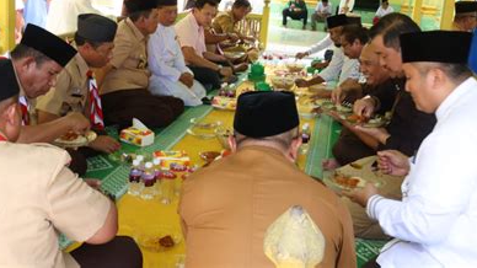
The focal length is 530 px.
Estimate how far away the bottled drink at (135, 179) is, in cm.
339.8
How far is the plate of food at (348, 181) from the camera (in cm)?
318.0
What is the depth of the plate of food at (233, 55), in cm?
835.9
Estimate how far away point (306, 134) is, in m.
4.486
